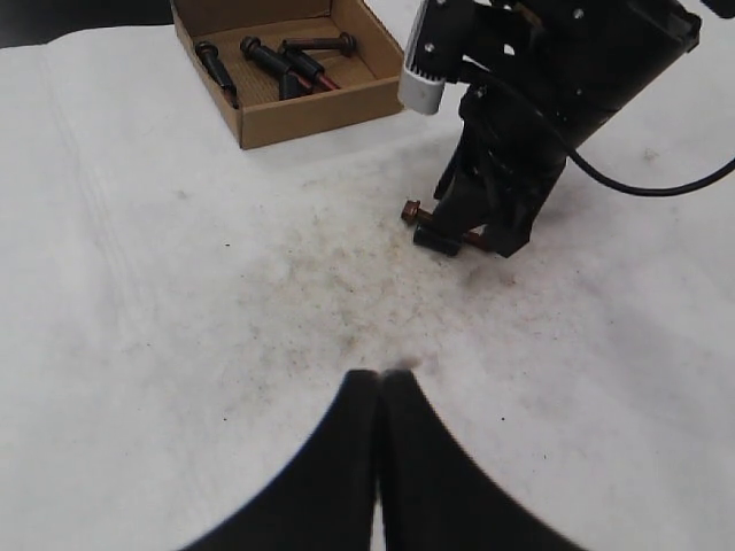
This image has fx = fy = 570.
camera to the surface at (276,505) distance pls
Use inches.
2.7 in, roughly.
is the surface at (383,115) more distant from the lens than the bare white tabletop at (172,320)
yes
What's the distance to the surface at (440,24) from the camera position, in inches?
11.3 in from the camera.
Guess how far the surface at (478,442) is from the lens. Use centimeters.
That's 33.9 cm.
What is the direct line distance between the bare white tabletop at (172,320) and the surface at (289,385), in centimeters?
Best guess: 8.3 cm.
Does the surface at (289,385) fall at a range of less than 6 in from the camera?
no
